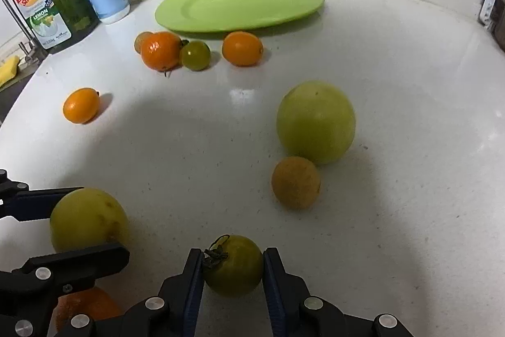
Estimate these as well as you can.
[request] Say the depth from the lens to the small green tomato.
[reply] About 10.3 cm.
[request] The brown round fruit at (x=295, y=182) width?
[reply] About 2.7 cm.
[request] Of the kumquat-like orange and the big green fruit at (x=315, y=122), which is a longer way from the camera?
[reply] The kumquat-like orange.
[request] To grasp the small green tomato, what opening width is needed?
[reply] About 2.7 cm.
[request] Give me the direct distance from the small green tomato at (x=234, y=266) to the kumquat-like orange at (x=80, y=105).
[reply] About 19.9 cm.
